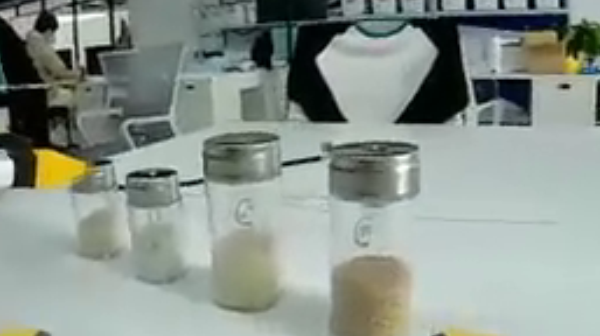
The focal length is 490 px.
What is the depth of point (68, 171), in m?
0.354
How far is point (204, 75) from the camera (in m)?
3.580
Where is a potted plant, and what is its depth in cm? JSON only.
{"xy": [589, 43], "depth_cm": 236.6}
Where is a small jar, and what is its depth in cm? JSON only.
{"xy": [372, 176], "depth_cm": 25.8}
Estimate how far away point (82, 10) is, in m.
5.671
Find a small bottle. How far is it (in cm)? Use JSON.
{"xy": [155, 199], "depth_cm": 37.6}
